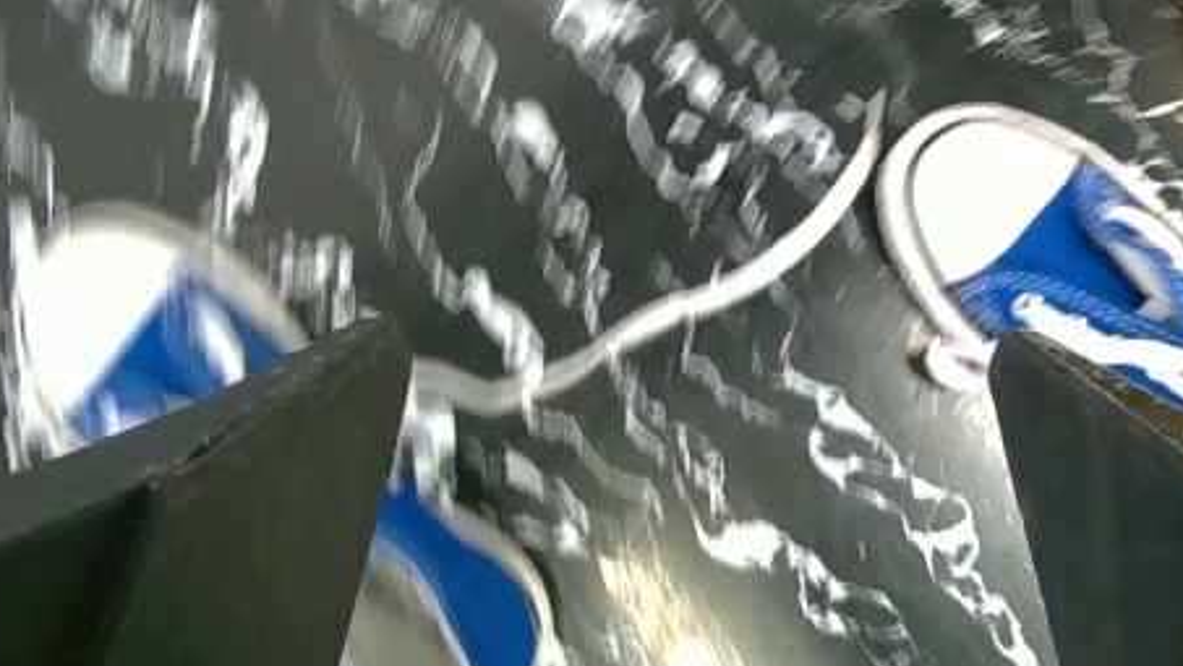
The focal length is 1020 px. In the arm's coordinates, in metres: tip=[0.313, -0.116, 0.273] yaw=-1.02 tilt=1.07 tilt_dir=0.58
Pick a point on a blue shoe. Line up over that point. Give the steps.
Blue shoe: at (144, 317)
Spot straight below the gripper: (739, 397)
Gap right in the image ≈ -0.230 m
Gap up in the image ≈ 0.025 m
Image right, in the arm's axes = (cos(yaw), sin(yaw)) = (cos(-1.02), sin(-1.02)) = (0.523, -0.852)
Image up, in the arm's axes = (-sin(yaw), cos(yaw)) = (0.852, 0.523)
Move = gap right × image right + gap up × image up = -0.230 × (0.523, -0.852) + 0.025 × (0.852, 0.523) = (-0.099, 0.209) m
Target = tip + move = (0.313, -0.116) + (-0.099, 0.209) = (0.214, 0.093) m
Distance to move = √((-0.099)² + 0.209²) = 0.231 m
Lined up before the move (within 0.02 m)? 0.231 ≥ 0.02, so no
